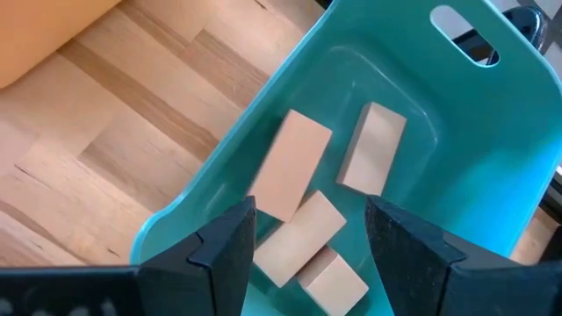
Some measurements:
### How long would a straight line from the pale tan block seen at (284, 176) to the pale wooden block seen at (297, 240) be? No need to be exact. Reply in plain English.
Estimated: 4 cm.

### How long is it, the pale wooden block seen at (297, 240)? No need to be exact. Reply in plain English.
Maybe 6 cm.

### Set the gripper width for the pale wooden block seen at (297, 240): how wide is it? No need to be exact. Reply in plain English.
3 cm wide.

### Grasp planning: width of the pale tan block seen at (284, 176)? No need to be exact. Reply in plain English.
I'd put it at 3 cm.

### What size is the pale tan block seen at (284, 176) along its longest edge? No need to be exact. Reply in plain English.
About 6 cm, I think.

